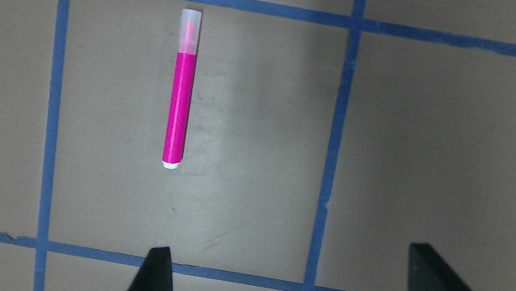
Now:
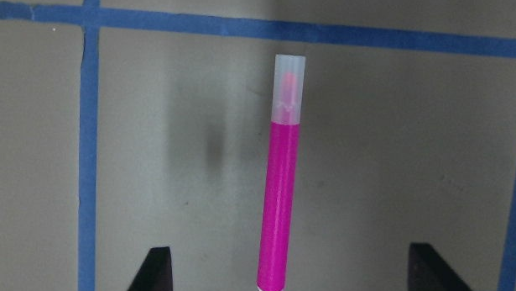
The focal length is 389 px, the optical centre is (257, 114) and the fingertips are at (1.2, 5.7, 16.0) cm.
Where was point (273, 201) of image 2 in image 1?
[175, 102]
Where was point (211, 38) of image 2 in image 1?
out of view
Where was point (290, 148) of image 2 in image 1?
[188, 69]
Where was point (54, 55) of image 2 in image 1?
out of view
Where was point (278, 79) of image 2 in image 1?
[183, 24]
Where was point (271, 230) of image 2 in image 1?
[173, 121]
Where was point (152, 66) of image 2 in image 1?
[104, 11]
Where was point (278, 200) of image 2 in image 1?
[178, 101]
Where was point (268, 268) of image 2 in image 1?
[170, 144]
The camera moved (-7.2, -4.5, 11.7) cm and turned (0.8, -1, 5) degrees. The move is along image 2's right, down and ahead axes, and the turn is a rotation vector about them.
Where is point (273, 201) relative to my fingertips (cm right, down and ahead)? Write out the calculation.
Same point in image 1: (175, 102)
Lens distortion: small
With the camera's turn undone = (175, 102) rotated by (-0.8, 1, -5) degrees = (182, 114)
Shift in x = 182 − 273 = -91 px
Pixels from centre = 182 − 257 = -75 px
Depth = (focal length × move right − pixels from centre × move ahead) ÷ shift = (389 × (-7.2) − (-75) × 11.7) ÷ (-91) = (-2800.8 − (-877.5)) ÷ (-91) = -1923.3 ÷ (-91) = 21.1 cm
Right of the camera = (x − centre x) × depth ÷ focal length = (273 − 257) × 21.1 ÷ 389 = 0.9 cm
Down from the camera = (y − centre y) × depth ÷ focal length = (201 − 114) × 21.1 ÷ 389 = 4.7 cm
From the fingertips = (right, down, depth) − fingertips = (0.9, 4.7, 21.1) − (1.2, 5.7, 16.0) = (-0.3, -1.0, 5.1) cm
Would closing now pinch that exact spot? no
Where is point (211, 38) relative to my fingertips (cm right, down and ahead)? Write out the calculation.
Same point in image 1: out of view, so can't triangulate
Estimated depth ≈ 20.8 cm
Right of the camera = (x − centre x) × depth ÷ focal length = (211 − 257) × 20.8 ÷ 389 = -2.5 cm
Down from the camera = (y − centre y) × depth ÷ focal length = (38 − 114) × 20.8 ÷ 389 = -4.1 cm
From the fingertips = (right, down, depth) − fingertips = (-2.5, -4.1, 20.8) − (1.2, 5.7, 16.0) = (-3.7, -9.8, 4.8) cm
Would closing now pinch that exact spot? no
